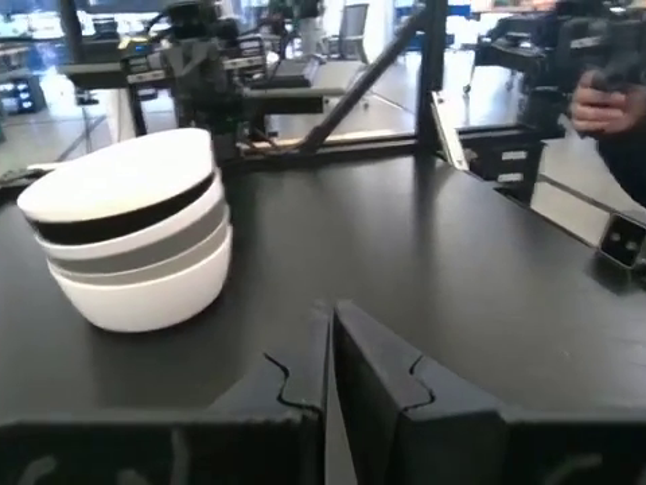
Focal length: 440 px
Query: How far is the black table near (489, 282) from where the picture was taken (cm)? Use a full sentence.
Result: The black table near (489, 282) sits 43 cm from the camera.
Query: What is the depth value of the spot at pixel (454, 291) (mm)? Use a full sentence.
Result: The camera sees the spot at pixel (454, 291) at a depth of 420 mm.
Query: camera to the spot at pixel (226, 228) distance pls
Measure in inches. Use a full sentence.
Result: Seen from the camera, the spot at pixel (226, 228) lies at a depth of 15 in.
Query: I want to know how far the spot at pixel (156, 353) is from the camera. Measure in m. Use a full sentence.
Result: The spot at pixel (156, 353) sits 0.35 m from the camera.
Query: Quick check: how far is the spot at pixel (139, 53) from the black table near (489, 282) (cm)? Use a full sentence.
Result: The black table near (489, 282) lies at a distance from the spot at pixel (139, 53) of about 49 cm.
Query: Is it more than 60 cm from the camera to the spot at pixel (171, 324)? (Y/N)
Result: N.
